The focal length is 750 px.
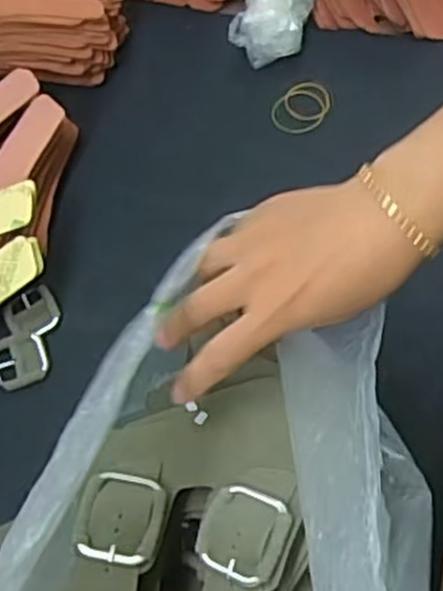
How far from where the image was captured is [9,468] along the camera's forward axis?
62.0cm

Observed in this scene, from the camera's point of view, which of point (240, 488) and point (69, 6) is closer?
point (240, 488)

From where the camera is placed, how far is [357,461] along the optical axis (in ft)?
1.085

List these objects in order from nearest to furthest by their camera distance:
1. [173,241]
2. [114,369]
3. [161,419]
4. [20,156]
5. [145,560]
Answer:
[114,369] → [145,560] → [161,419] → [20,156] → [173,241]

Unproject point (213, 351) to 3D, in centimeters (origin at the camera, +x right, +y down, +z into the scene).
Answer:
(-0.4, 2.9, 39.6)

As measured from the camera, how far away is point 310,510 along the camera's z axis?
32.0 cm

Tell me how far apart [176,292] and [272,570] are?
0.491 feet

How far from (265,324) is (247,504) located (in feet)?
0.323

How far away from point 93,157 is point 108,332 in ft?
0.608

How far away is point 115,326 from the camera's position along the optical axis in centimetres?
68.0

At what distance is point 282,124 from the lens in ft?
2.396

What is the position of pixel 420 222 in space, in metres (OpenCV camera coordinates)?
(0.097, -0.035, 0.359)

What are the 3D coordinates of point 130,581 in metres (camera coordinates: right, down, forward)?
(-0.048, 0.151, 0.416)

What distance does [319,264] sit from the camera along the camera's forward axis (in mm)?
376

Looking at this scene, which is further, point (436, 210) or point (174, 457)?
point (174, 457)

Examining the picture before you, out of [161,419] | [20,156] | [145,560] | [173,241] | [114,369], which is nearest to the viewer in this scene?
[114,369]

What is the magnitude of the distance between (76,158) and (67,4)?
0.145 m

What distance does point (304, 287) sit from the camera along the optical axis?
0.379 m

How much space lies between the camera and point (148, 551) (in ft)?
1.320

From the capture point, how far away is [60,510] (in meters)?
0.291

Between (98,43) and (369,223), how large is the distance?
1.479 ft

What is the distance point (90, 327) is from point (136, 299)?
0.169 feet

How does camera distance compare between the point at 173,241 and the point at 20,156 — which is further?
the point at 173,241
